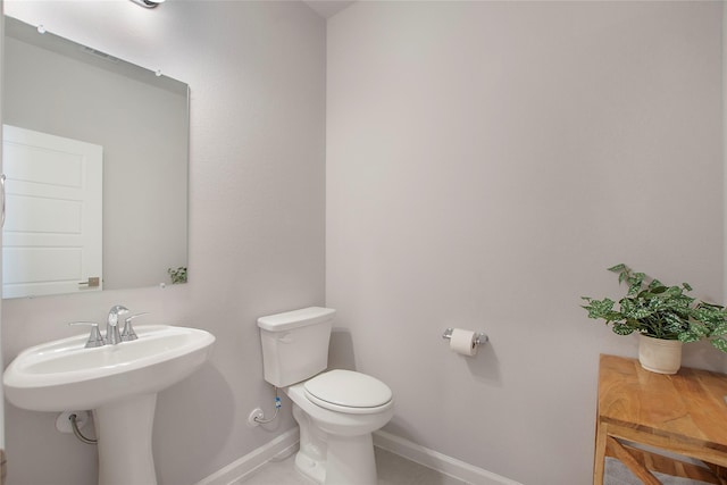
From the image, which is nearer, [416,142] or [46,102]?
[46,102]

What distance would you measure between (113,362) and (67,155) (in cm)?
76

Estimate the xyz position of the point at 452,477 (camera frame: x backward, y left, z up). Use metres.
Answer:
(-1.75, -0.45, -1.19)

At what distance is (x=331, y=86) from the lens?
7.38ft

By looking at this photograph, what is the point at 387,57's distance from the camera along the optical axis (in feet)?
6.56

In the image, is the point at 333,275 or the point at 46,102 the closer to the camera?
the point at 46,102

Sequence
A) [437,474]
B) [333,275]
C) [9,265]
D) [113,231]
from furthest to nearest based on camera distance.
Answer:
[333,275], [437,474], [113,231], [9,265]

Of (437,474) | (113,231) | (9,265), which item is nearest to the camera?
(9,265)

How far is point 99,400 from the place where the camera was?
3.32 ft

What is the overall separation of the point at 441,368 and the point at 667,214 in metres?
1.17

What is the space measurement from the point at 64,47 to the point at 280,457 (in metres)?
2.10

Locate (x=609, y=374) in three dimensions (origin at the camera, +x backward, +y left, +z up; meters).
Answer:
(-1.17, -0.83, -0.44)

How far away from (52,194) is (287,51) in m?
1.40

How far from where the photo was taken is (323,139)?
2.25 meters

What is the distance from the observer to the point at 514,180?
160 centimetres

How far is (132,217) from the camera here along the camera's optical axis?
4.66 ft

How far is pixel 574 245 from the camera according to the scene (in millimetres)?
1456

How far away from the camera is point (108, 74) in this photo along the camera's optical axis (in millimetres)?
1347

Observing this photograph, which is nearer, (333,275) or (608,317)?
(608,317)

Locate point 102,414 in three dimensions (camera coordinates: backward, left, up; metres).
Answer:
(-1.17, 0.88, -0.58)

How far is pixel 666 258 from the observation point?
50.5 inches

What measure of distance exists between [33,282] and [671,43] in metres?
2.40

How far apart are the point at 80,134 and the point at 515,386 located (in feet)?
6.76
